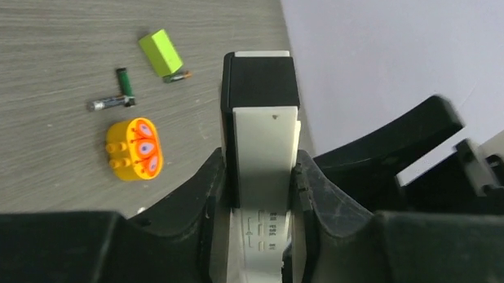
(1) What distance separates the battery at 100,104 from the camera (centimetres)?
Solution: Approx. 35.0 centimetres.
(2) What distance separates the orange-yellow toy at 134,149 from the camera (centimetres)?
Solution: Approx. 34.7 centimetres.
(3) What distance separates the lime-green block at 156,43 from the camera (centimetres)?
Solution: Approx. 40.8 centimetres.
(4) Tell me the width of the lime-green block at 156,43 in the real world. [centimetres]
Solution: Approx. 3.2 centimetres.
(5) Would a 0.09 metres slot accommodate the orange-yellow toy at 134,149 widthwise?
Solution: Yes.
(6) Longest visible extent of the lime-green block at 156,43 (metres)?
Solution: Approx. 0.050 metres.
